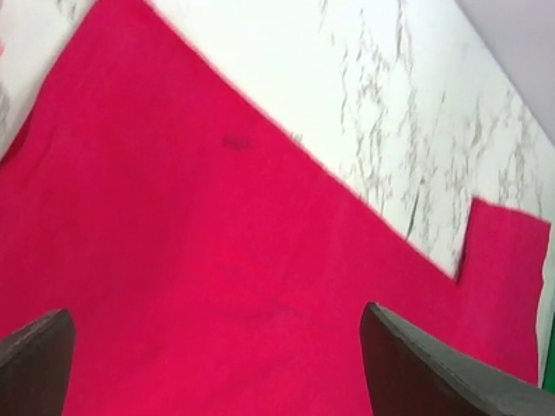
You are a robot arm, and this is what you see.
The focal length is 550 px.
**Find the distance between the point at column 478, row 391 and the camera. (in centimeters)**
9.1cm

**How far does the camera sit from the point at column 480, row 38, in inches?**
22.5in

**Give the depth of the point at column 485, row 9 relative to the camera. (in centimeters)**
54.2cm

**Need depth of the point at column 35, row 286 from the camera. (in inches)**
9.9in

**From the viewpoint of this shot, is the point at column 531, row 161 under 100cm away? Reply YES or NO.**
YES

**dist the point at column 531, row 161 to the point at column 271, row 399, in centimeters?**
45.7cm

